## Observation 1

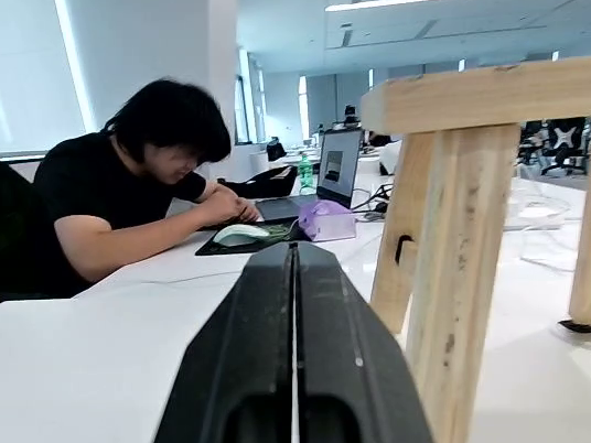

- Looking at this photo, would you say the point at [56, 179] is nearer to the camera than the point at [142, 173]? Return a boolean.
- True
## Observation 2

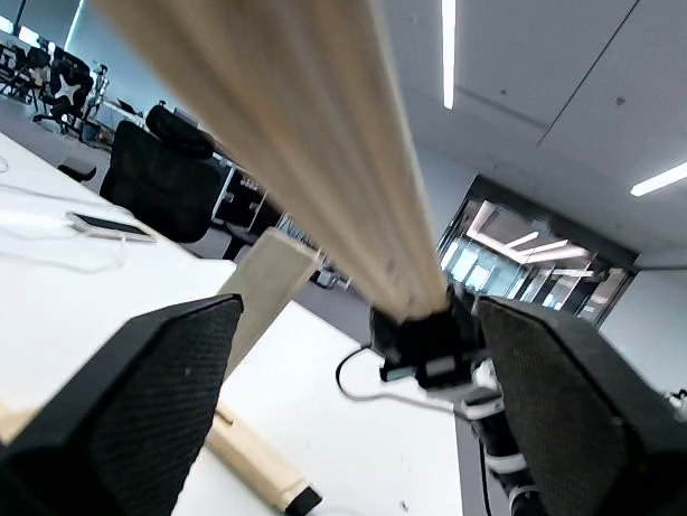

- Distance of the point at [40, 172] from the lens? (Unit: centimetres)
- The point at [40, 172] sits about 85.3 cm away.
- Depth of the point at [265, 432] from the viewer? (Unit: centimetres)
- Its depth is about 37.9 cm.
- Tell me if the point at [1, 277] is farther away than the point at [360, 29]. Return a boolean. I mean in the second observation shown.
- True
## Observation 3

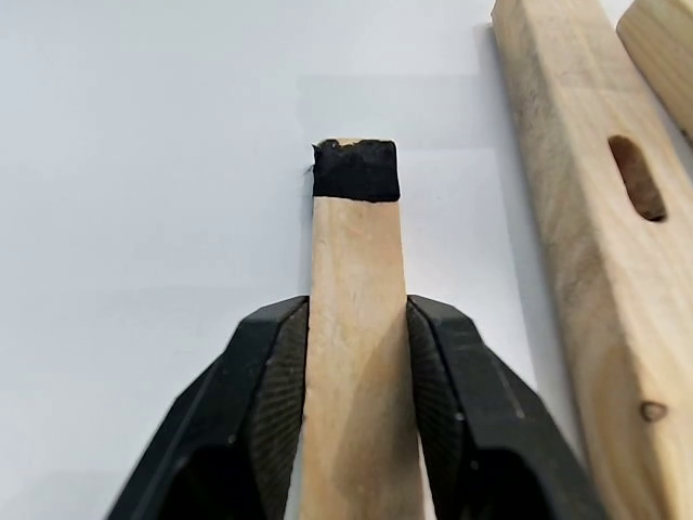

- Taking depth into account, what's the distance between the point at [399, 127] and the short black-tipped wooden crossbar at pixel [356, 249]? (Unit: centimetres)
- About 6.6 cm apart.
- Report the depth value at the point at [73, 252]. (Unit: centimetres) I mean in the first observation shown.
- Somewhere near 62.4 cm.
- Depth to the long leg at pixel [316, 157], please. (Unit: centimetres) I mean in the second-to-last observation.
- It's about 8.5 cm away.
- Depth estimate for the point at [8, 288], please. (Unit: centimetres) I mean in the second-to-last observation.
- The point at [8, 288] sits about 40.3 cm away.
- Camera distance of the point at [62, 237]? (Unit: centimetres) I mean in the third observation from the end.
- About 63.8 cm.
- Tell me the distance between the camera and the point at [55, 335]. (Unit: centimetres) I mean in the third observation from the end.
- 39.8 cm or so.
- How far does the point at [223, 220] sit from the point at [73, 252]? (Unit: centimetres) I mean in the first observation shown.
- Approximately 32.4 cm.
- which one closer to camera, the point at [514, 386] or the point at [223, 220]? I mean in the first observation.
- The point at [514, 386] is closer to the camera.
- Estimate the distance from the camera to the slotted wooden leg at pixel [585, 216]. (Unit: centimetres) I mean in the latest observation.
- It's about 9.6 cm away.
